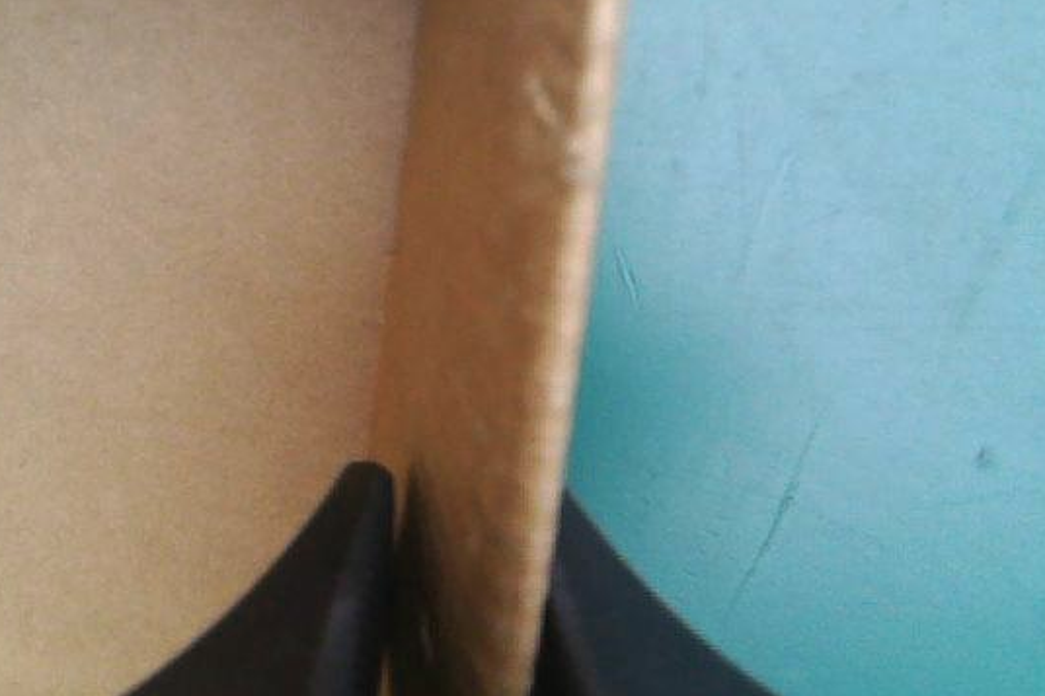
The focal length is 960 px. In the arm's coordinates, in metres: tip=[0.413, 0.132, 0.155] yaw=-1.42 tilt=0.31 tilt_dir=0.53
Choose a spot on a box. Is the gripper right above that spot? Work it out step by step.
Box: pixel (209, 180)
Where the gripper would land: (484, 421)
Gap right in the image ≈ -0.054 m
Gap up in the image ≈ 0.046 m
Image right, in the arm's axes = (cos(yaw), sin(yaw)) = (cos(-1.42), sin(-1.42)) = (0.150, -0.989)
Image up, in the arm's axes = (-sin(yaw), cos(yaw)) = (0.989, 0.150)
Move = gap right × image right + gap up × image up = -0.054 × (0.150, -0.989) + 0.046 × (0.989, 0.150) = (0.037, 0.060) m
New position = tip + move = (0.413, 0.132) + (0.037, 0.060) = (0.450, 0.192) m
Distance to move = √(0.037² + 0.060²) = 0.070 m
Lined up (within 0.02 m)? 0.070 ≥ 0.02, so no
